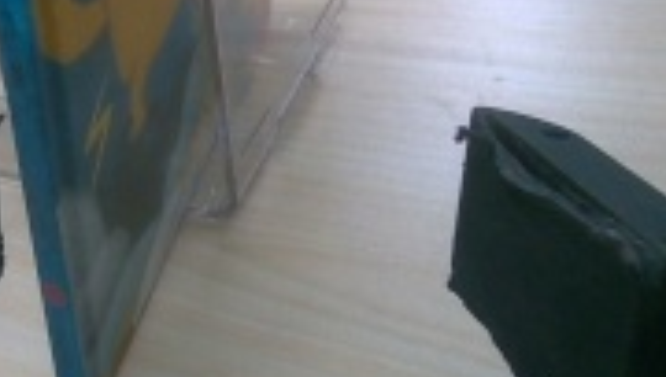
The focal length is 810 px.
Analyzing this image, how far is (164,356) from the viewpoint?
229 mm

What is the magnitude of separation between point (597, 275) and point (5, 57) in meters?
0.104

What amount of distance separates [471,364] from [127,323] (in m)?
0.092

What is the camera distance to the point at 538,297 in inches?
3.60

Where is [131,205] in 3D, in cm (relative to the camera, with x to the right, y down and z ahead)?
(-5.3, 0.5, 20.7)

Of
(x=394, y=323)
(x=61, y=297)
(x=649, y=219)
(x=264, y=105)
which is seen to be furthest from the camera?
(x=264, y=105)

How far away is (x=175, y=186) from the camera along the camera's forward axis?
248 mm

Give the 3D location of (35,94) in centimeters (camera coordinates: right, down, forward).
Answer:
(-5.5, -1.7, 14.2)

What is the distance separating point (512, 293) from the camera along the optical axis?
3.80 inches

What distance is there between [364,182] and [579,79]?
0.338ft

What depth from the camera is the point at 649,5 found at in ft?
1.243

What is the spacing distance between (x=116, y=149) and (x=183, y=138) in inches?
2.46

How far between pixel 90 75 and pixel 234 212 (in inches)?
4.65

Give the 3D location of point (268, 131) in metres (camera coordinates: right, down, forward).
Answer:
(-0.024, -0.021, 0.298)

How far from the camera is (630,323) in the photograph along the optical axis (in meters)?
0.078

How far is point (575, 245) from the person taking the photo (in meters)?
0.085

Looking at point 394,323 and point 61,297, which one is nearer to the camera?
point 61,297

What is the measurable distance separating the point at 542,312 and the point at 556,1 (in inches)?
12.55

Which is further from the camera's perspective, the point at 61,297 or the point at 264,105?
the point at 264,105

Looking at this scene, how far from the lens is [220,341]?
9.21 inches

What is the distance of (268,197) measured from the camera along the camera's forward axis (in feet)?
0.925

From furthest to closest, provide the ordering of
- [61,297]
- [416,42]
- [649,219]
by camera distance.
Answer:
[416,42]
[61,297]
[649,219]
